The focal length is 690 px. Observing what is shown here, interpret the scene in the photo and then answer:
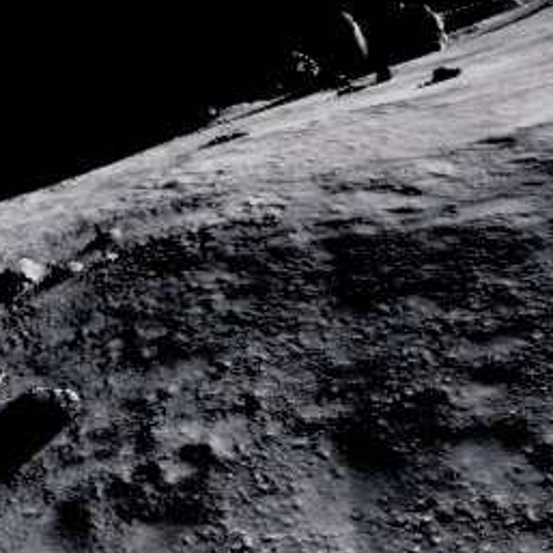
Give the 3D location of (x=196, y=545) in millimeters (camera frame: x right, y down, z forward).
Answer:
(-952, 3231, 8014)

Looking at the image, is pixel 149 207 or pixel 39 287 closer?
pixel 39 287

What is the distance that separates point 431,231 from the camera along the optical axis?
45.4ft

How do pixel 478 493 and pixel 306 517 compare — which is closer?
pixel 478 493

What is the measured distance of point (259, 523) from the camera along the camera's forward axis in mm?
7973

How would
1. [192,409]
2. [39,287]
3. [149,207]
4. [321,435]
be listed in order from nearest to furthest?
[321,435] < [192,409] < [39,287] < [149,207]

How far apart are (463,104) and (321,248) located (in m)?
12.1

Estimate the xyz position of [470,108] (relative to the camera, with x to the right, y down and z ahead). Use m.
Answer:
(6.39, -5.45, 23.12)

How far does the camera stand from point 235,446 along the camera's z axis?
9.53 metres

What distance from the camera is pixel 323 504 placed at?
7.89m

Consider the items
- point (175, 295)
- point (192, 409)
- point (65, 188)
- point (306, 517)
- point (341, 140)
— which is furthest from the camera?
point (65, 188)

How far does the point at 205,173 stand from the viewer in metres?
25.3

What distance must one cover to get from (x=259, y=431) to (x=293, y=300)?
4.06 metres

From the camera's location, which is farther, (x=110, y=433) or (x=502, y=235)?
(x=502, y=235)

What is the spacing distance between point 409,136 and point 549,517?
16467 mm

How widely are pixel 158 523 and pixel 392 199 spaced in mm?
10152

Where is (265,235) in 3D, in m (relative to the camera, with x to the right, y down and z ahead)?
(-0.26, -0.94, 16.93)

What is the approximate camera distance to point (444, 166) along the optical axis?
17362mm

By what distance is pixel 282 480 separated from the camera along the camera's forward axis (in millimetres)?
8523

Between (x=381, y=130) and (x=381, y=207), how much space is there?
8.60 metres

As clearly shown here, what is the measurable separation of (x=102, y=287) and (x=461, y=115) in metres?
12.7

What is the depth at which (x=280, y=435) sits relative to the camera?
9415 mm

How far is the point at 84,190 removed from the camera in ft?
115
